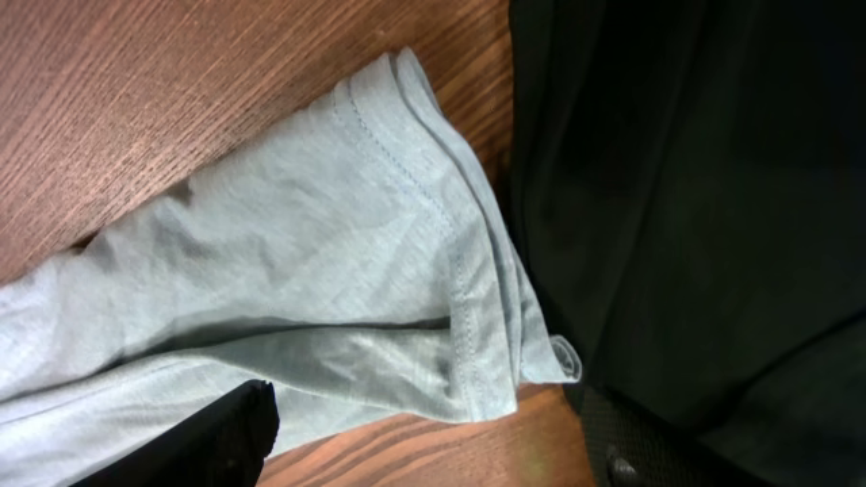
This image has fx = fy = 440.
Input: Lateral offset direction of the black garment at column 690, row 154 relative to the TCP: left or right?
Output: Right
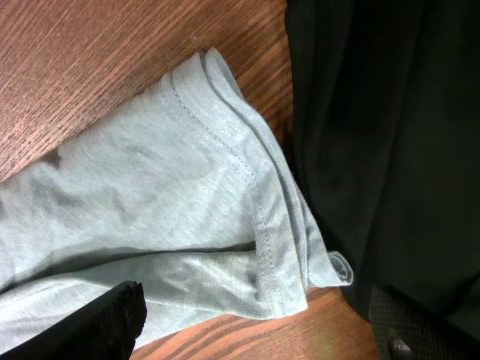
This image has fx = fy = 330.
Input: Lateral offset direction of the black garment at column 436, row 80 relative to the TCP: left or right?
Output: Right
